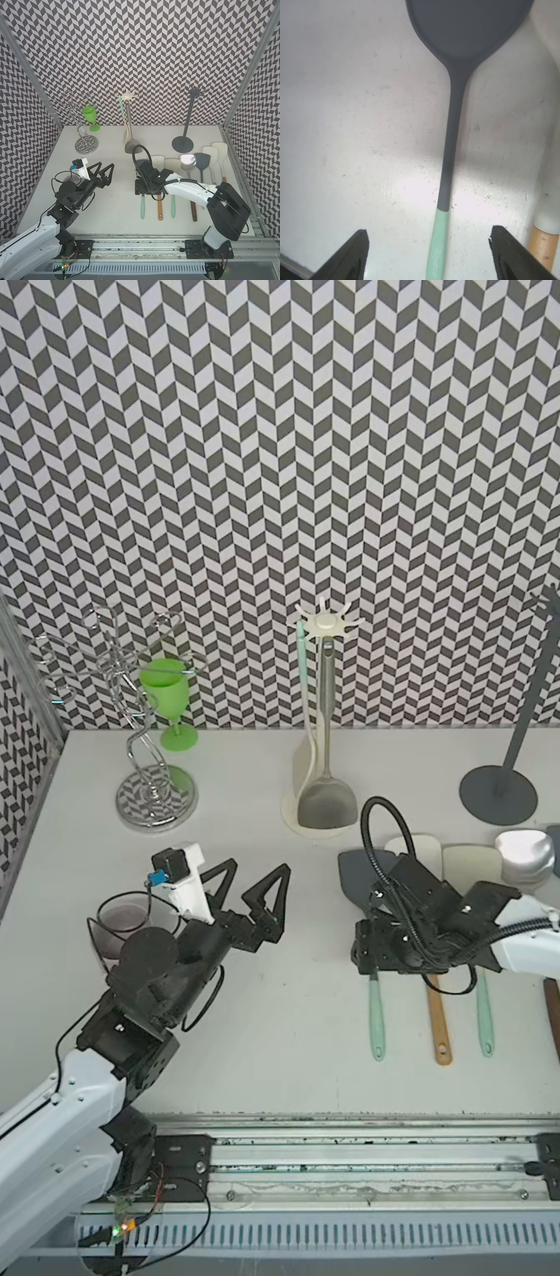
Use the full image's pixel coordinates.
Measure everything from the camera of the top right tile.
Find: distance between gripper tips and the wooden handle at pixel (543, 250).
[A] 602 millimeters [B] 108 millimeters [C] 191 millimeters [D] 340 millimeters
B
